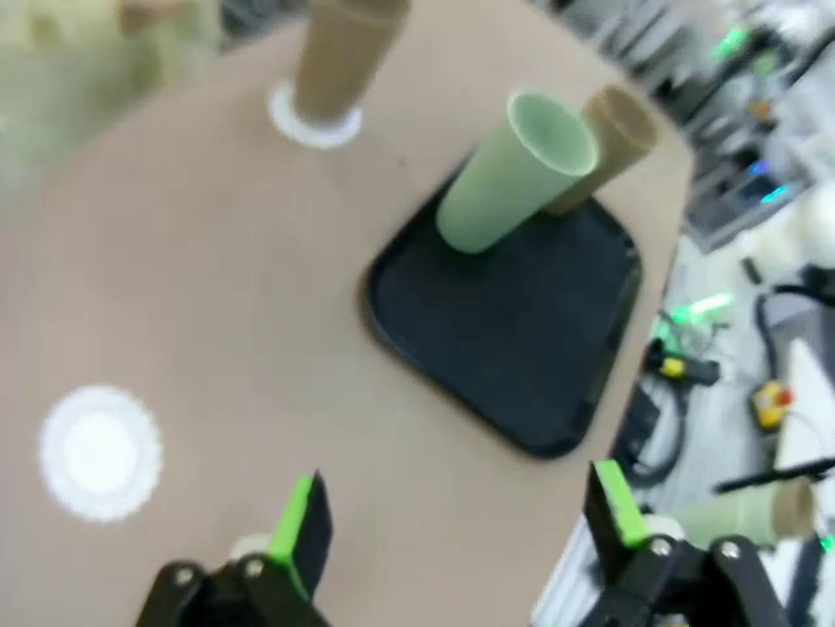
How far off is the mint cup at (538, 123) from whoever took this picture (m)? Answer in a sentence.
Measured from the camera, the mint cup at (538, 123) is 0.384 meters away.

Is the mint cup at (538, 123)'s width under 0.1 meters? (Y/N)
Y

